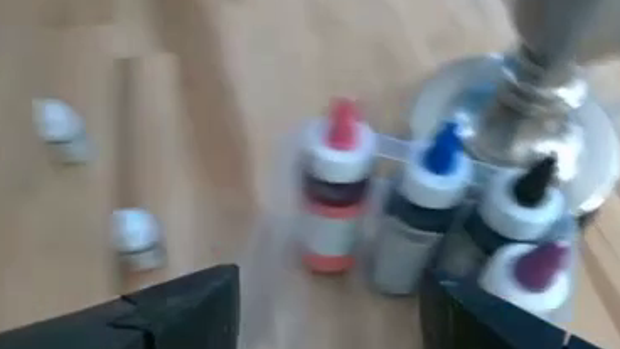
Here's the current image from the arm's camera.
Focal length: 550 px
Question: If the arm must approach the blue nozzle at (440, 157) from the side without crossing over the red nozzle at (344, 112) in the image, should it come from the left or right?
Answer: right

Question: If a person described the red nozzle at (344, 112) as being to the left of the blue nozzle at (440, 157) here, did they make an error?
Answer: no

